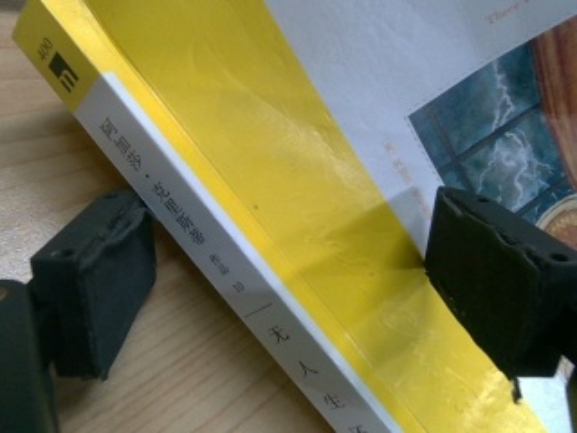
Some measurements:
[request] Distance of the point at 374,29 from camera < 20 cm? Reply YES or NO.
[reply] YES
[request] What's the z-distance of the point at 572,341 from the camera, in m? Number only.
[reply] 0.071
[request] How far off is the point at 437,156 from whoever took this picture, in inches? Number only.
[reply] 4.5
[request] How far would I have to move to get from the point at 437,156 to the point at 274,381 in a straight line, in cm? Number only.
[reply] 7.8
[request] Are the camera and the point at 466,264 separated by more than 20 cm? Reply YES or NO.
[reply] NO
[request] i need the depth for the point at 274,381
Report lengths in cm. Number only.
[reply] 10.9
